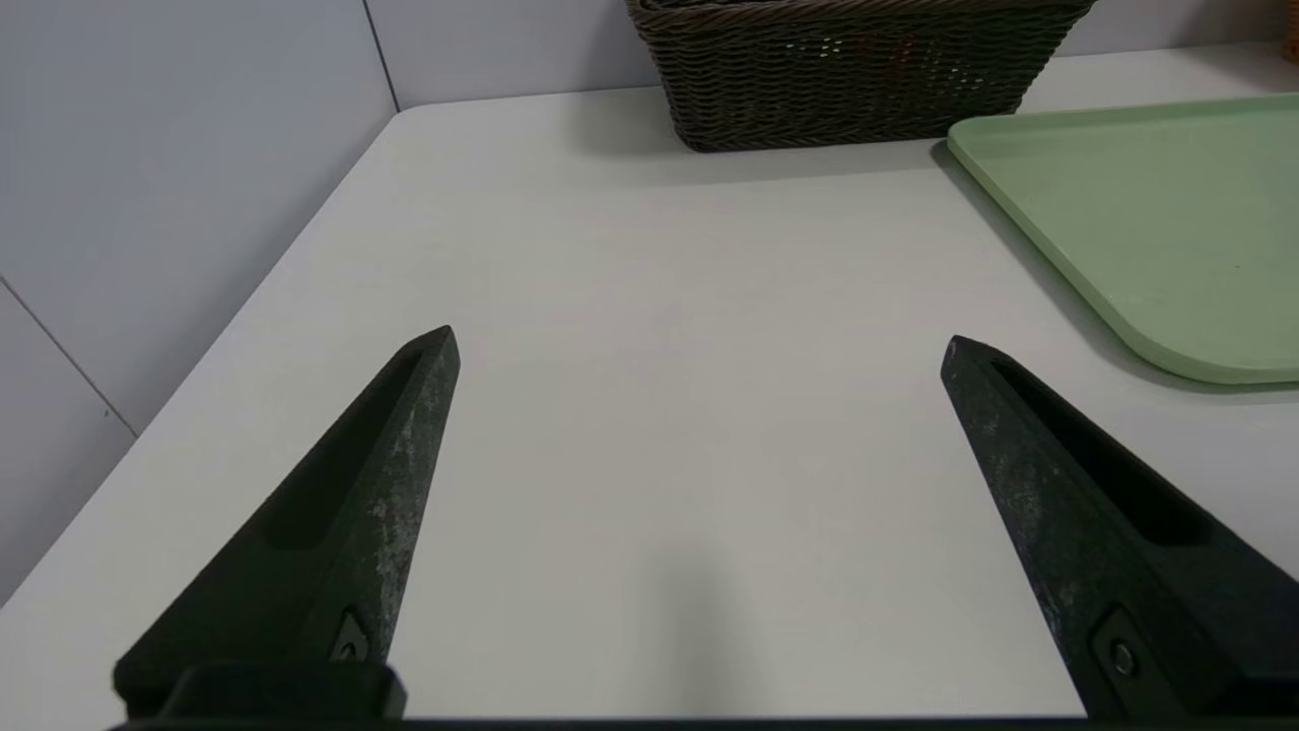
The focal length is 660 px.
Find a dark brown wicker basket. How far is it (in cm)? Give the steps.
Pixel: (792, 72)
Endpoints: (661, 75), (1036, 75)
Size in pixels = 1036 − 661 = 375 px
Physical size ≈ 24.3 cm
Distance = focal length × physical size / size in pixels = 660 × 24.3 / 375 = 42.8 cm
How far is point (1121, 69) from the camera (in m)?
0.531
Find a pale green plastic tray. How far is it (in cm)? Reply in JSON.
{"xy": [1148, 191], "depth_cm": 37.0}
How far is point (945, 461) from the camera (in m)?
0.236
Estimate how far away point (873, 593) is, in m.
0.200
